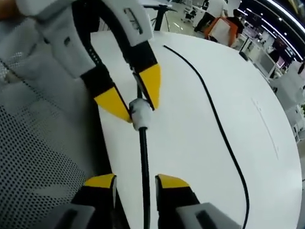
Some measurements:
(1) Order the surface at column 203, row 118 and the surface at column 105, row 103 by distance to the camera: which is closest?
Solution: The surface at column 105, row 103.
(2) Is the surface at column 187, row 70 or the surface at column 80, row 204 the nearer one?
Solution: The surface at column 80, row 204.
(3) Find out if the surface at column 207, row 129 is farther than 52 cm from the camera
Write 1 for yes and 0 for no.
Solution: 0
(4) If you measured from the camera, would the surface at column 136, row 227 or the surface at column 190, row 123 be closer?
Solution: The surface at column 136, row 227.
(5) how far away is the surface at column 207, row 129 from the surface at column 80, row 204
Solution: About 27.6 cm.
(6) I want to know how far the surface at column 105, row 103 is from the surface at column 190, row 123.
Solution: About 20.6 cm.
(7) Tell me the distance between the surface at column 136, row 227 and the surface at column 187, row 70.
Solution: About 41.7 cm.
